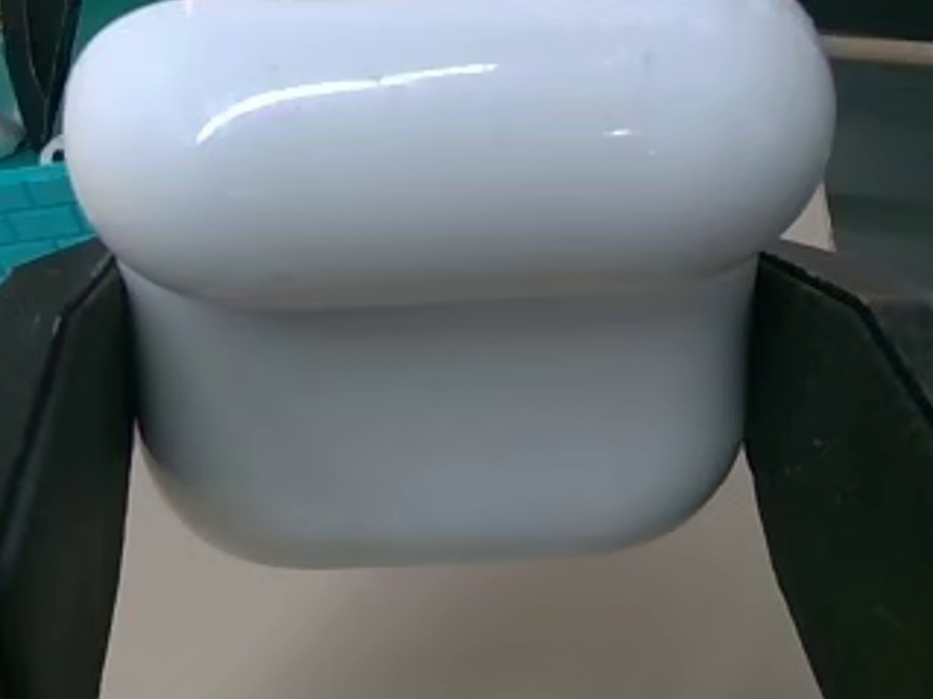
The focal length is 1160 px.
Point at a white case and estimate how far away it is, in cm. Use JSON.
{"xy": [454, 264], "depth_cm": 7.6}
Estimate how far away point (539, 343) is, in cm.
8.5
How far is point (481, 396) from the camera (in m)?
0.09
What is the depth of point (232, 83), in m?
0.07
